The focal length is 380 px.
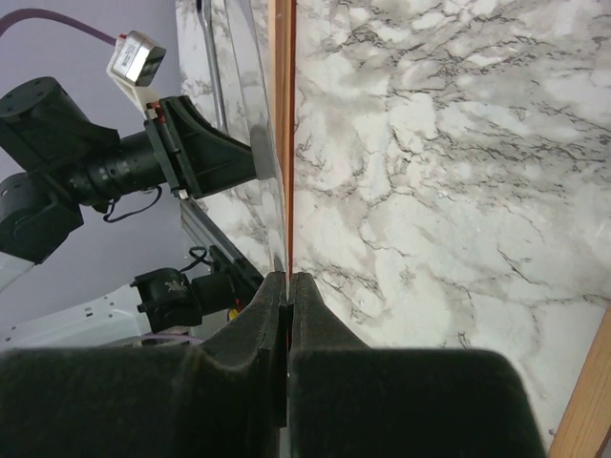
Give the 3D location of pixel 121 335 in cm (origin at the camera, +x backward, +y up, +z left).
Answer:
(-51.5, -14.4, 25.8)

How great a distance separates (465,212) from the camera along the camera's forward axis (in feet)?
0.780

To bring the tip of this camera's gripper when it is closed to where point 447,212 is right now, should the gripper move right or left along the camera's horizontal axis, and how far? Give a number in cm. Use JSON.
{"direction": "right", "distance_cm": 9.9}

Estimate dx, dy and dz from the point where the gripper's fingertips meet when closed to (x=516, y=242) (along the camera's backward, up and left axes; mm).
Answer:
(-64, 13, -126)

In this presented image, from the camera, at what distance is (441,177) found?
9.74 inches

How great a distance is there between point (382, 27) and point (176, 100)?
7.96 inches

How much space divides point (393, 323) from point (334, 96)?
7.88 inches

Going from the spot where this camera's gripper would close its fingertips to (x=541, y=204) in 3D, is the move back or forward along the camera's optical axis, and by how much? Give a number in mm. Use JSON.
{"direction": "forward", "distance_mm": 49}

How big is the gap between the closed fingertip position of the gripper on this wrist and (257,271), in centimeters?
41.0

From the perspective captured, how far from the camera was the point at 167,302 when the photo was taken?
1.745 feet

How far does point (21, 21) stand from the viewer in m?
0.559

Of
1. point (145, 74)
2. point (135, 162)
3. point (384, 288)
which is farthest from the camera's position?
point (135, 162)

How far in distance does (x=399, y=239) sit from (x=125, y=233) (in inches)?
26.39

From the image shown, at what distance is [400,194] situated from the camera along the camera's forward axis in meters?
0.280

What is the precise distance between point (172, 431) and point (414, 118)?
0.258 meters

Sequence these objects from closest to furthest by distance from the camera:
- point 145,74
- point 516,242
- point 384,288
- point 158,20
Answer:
1. point 516,242
2. point 384,288
3. point 145,74
4. point 158,20

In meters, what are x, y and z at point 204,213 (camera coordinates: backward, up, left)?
(-0.699, 0.033, 0.192)

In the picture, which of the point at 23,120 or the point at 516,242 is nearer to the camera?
the point at 516,242

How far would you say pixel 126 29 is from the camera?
2.069 ft

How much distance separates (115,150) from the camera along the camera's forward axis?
0.372m

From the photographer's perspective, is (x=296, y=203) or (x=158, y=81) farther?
(x=158, y=81)

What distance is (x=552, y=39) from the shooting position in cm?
17.9

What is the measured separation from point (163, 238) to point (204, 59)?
16.81 inches

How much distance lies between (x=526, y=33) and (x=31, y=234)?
0.436 m

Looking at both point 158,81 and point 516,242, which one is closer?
point 516,242

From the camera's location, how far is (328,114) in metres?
0.333

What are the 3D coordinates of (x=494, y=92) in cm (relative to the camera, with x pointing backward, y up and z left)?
(-20.7, 7.8, -10.4)
